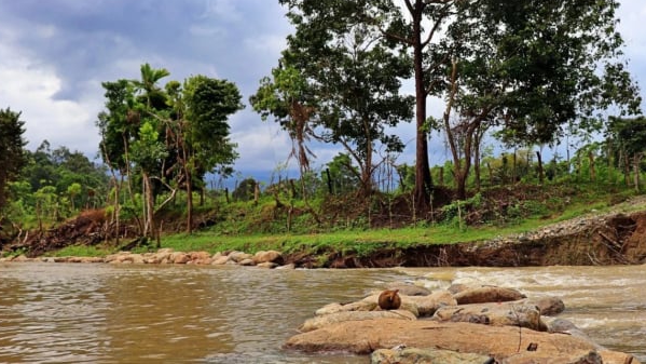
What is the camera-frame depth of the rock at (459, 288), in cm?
944.5
